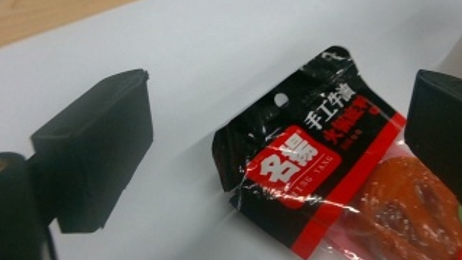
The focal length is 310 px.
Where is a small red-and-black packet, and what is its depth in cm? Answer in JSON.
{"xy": [299, 148], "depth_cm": 15.8}
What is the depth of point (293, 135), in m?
0.163
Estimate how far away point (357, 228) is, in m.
0.133
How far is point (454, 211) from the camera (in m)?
0.141
